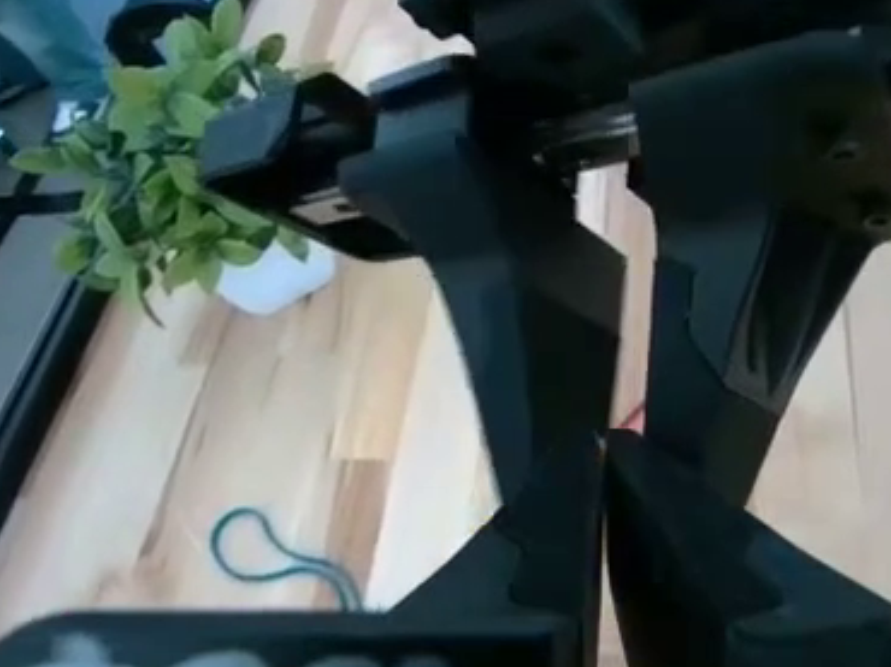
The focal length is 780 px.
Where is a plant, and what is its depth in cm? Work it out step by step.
Location: (160, 229)
Edges: (133, 69), (222, 266)
Apparent span = √((222 − 133)² + (266 − 69)²) = 216 px
Actual span ≈ 9.4 cm
Distance = focal length × actual span ÷ apparent span = 780 × 9.4 ÷ 216 = 33.9 cm
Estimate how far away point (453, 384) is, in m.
0.413
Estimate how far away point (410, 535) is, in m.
0.373
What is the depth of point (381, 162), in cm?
13.1
